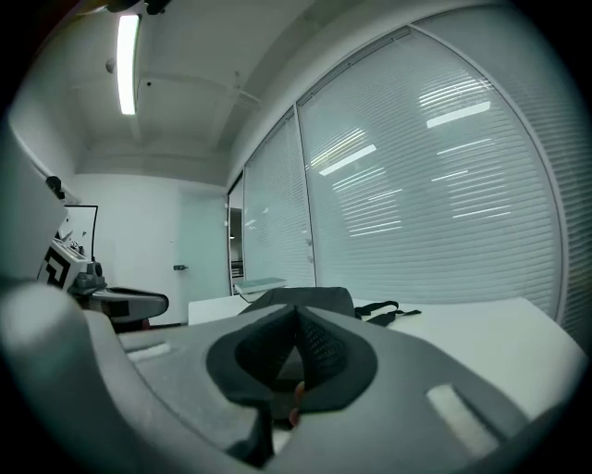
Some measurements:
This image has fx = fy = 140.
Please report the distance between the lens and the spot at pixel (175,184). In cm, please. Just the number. 196.3
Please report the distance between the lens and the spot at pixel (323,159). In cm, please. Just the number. 75.8
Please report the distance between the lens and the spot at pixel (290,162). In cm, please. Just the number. 100.4
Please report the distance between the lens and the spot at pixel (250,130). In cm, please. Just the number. 176.7
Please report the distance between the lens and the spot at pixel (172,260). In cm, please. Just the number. 179.0
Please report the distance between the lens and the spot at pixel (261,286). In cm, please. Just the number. 66.9
